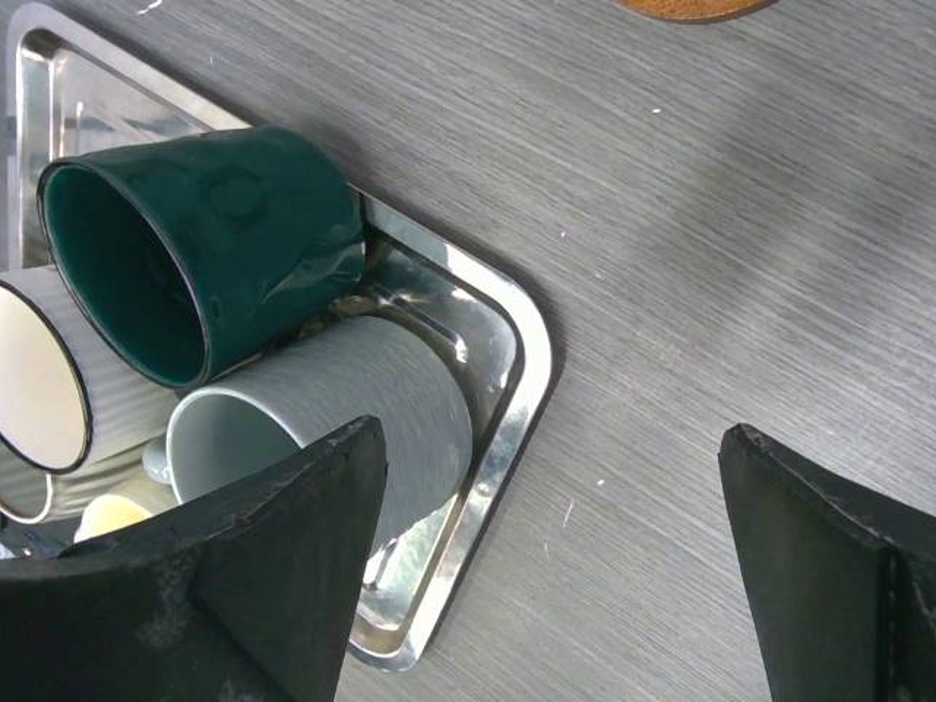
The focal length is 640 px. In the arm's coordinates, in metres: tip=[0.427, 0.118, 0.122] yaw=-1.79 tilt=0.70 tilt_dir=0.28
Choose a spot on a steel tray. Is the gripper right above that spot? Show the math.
Steel tray: pixel (91, 101)
Going straight down, the gripper lands at: (660, 336)
Offset right in the image ≈ -0.312 m
Offset up in the image ≈ 0.100 m
Image right, in the arm's axes = (cos(yaw), sin(yaw)) = (cos(-1.79), sin(-1.79)) = (-0.217, -0.976)
Image up, in the arm's axes = (-sin(yaw), cos(yaw)) = (0.976, -0.217)
Move = offset right × image right + offset up × image up = -0.312 × (-0.217, -0.976) + 0.100 × (0.976, -0.217) = (0.165, 0.283) m
Target = tip + move = (0.427, 0.118) + (0.165, 0.283) = (0.592, 0.401) m
Distance to move = √(0.165² + 0.283²) = 0.328 m
Lined up (within 0.02 m)? 0.328 ≥ 0.02, so no
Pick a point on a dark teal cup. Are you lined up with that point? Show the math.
Dark teal cup: pixel (204, 230)
Going straight down, the gripper lands at: (660, 336)
Offset right in the image ≈ -0.138 m
Offset up in the image ≈ 0.042 m
Image right, in the arm's axes = (cos(yaw), sin(yaw)) = (cos(-1.79), sin(-1.79)) = (-0.217, -0.976)
Image up, in the arm's axes = (-sin(yaw), cos(yaw)) = (0.976, -0.217)
Move = offset right × image right + offset up × image up = -0.138 × (-0.217, -0.976) + 0.042 × (0.976, -0.217) = (0.071, 0.126) m
Target = tip + move = (0.427, 0.118) + (0.071, 0.126) = (0.498, 0.244) m
Distance to move = √(0.071² + 0.126²) = 0.145 m
Lined up (within 0.02 m)? 0.145 ≥ 0.02, so no
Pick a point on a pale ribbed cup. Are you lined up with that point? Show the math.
Pale ribbed cup: pixel (35, 496)
Going straight down, the gripper lands at: (660, 336)
Offset right in the image ≈ -0.320 m
Offset up in the image ≈ -0.103 m
Image right, in the arm's axes = (cos(yaw), sin(yaw)) = (cos(-1.79), sin(-1.79)) = (-0.217, -0.976)
Image up, in the arm's axes = (-sin(yaw), cos(yaw)) = (0.976, -0.217)
Move = offset right × image right + offset up × image up = -0.320 × (-0.217, -0.976) + (-0.103) × (0.976, -0.217) = (-0.031, 0.335) m
Target = tip + move = (0.427, 0.118) + (-0.031, 0.335) = (0.396, 0.453) m
Distance to move = √((-0.031)² + 0.335²) = 0.336 m
Lined up (within 0.02 m)? 0.336 ≥ 0.02, so no
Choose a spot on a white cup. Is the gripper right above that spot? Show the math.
White cup: pixel (69, 405)
Going straight down, the gripper lands at: (660, 336)
Offset right in the image ≈ -0.220 m
Offset up in the image ≈ -0.029 m
Image right, in the arm's axes = (cos(yaw), sin(yaw)) = (cos(-1.79), sin(-1.79)) = (-0.217, -0.976)
Image up, in the arm's axes = (-sin(yaw), cos(yaw)) = (0.976, -0.217)
Move = offset right × image right + offset up × image up = -0.220 × (-0.217, -0.976) + (-0.029) × (0.976, -0.217) = (0.019, 0.221) m
Target = tip + move = (0.427, 0.118) + (0.019, 0.221) = (0.446, 0.339) m
Distance to move = √(0.019² + 0.221²) = 0.222 m
Lined up (within 0.02 m)? 0.222 ≥ 0.02, so no
